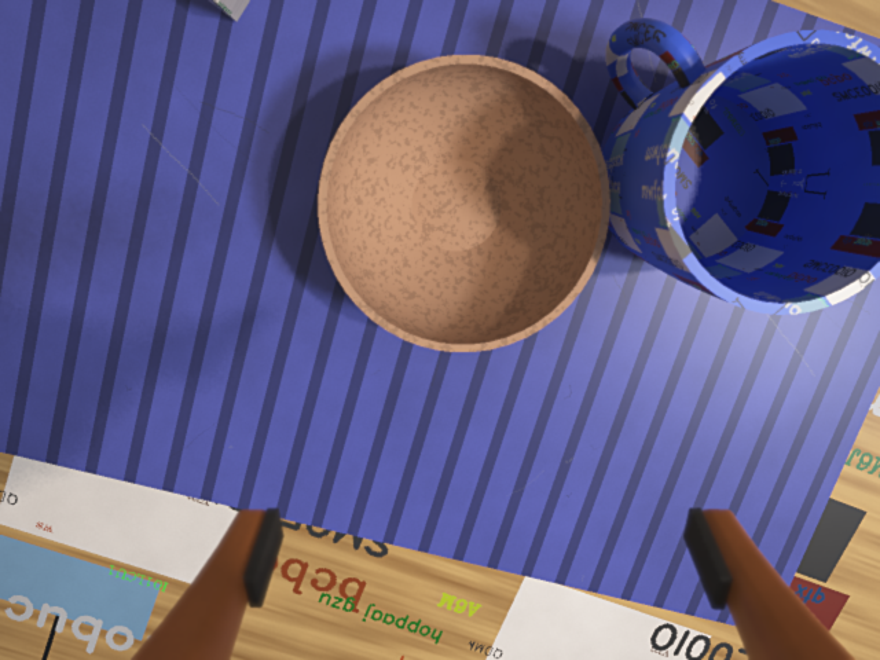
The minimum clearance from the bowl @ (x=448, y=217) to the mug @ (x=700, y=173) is 0.005 metres.
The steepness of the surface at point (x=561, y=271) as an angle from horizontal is 68 degrees.
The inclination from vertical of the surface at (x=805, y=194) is 4 degrees.
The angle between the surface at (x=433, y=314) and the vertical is 32 degrees.
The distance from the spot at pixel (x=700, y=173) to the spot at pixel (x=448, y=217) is 0.119 metres.
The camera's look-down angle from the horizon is 77 degrees.
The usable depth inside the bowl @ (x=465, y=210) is 0.049 metres.
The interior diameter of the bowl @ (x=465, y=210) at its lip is 0.111 metres.
